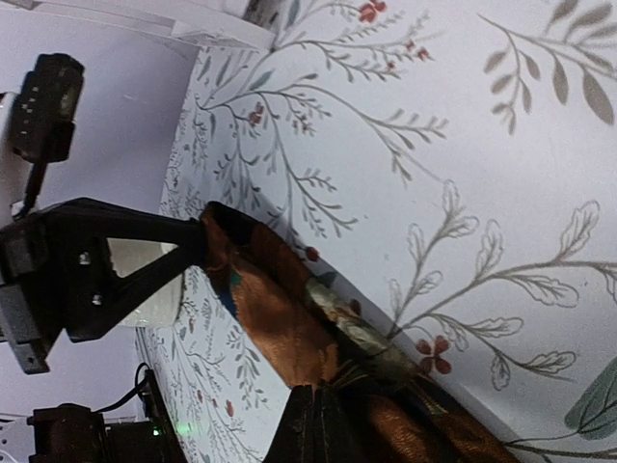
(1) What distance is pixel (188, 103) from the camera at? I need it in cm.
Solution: Maybe 30.4 cm.
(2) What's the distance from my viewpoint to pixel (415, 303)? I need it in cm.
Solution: That's 9.0 cm.
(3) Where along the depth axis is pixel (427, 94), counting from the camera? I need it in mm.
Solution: 91 mm or so.
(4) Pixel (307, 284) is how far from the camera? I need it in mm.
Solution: It's 119 mm away.
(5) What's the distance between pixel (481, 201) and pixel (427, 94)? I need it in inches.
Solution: Approximately 1.5 in.
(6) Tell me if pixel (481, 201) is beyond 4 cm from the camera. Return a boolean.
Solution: True
